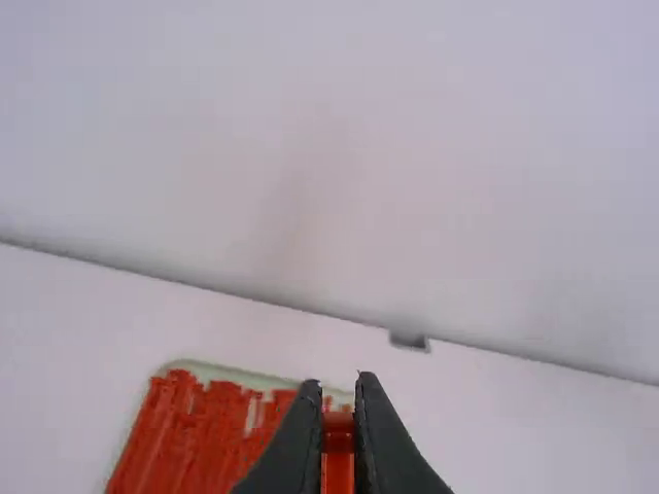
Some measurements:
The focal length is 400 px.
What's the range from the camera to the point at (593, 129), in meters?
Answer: 0.456 m
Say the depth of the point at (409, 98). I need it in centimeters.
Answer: 43.6 cm
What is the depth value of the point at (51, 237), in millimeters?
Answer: 540 mm
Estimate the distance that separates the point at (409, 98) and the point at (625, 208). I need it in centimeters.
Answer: 32.4 cm
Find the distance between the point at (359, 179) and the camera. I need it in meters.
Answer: 0.491 m
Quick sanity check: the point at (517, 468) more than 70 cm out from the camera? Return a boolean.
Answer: false
